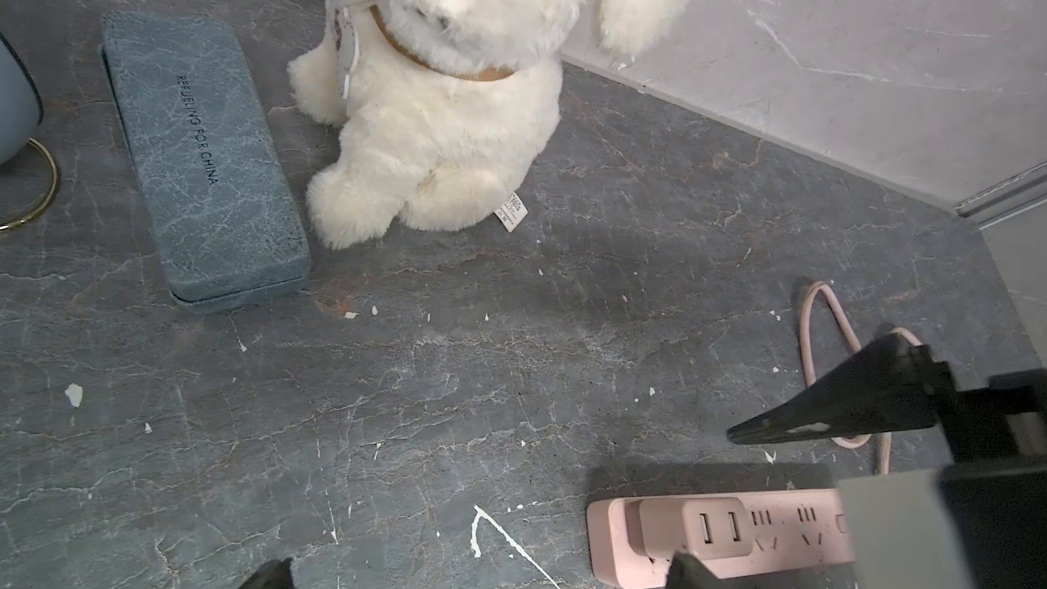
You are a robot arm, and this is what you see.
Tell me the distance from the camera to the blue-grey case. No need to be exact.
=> Around 9 in
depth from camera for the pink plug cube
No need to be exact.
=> Around 8 in
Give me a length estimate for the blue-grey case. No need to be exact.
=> Around 6 in
